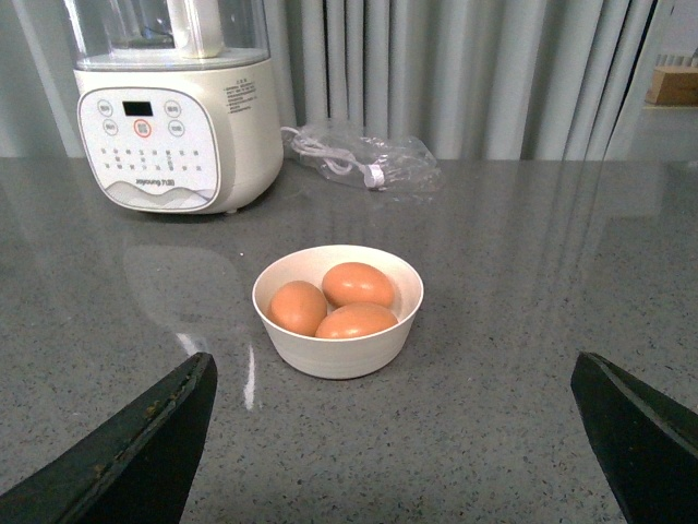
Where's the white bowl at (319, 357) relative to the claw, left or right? left
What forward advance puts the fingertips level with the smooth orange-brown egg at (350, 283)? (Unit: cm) approx. 20.1 centimeters
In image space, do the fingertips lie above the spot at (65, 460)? yes
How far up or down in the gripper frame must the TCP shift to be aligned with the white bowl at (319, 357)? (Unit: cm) 11.3 centimeters down
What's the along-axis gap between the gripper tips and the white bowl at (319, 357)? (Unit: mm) approx. 129 millimeters
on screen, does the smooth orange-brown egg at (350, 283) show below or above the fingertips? above
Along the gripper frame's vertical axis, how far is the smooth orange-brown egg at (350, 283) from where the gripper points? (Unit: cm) 10.4 centimeters down
